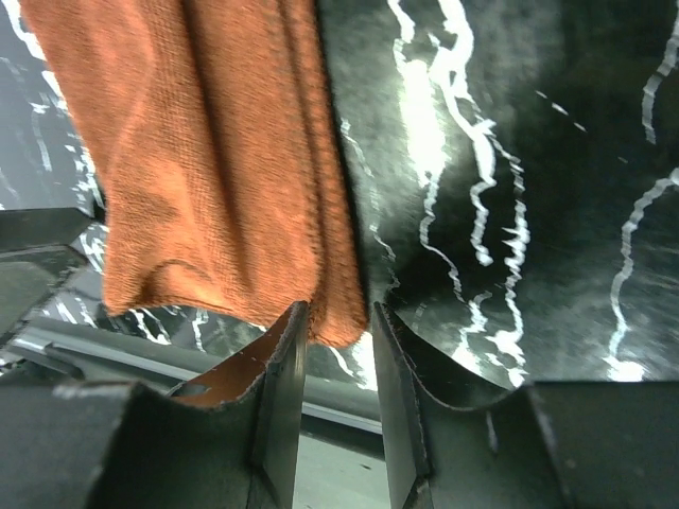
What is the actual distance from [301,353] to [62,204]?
8.16 inches

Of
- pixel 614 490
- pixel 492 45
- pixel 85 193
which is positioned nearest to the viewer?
pixel 614 490

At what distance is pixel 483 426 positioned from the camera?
4.3cm

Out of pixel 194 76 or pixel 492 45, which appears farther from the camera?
pixel 194 76

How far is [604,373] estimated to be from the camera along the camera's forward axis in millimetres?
121

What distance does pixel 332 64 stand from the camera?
0.121 metres

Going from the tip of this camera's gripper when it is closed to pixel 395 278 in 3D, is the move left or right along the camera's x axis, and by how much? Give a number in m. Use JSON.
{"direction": "right", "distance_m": 0.020}

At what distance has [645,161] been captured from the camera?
9.3cm

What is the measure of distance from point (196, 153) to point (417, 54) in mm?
74

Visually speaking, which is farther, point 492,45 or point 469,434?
point 492,45

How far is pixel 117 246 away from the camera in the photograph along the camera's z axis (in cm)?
17.4

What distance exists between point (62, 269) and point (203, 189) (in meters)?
0.081

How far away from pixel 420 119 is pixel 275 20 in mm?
49

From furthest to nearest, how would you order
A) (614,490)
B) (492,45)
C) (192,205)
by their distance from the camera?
(192,205) → (492,45) → (614,490)

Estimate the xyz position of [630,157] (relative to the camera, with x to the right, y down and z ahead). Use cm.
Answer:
(6.6, -2.3, 9.4)

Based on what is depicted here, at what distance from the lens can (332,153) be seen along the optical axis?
130 millimetres

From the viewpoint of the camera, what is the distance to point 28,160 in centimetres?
24.5

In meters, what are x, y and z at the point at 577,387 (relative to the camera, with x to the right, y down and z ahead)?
(0.019, 0.011, 0.034)

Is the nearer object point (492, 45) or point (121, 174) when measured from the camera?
point (492, 45)

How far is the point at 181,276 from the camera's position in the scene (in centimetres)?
18.7

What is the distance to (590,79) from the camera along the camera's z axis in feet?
0.299

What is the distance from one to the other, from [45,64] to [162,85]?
114 millimetres

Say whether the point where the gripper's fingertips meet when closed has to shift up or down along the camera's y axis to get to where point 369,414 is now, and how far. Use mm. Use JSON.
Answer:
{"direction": "down", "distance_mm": 55}

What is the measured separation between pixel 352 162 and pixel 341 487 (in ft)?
0.598

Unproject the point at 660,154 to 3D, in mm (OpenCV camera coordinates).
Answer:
(70, -23, 91)

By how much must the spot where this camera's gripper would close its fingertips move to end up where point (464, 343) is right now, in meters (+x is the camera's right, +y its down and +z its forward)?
(0.043, 0.009, -0.007)

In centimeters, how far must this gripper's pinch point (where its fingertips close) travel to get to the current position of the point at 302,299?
1.6
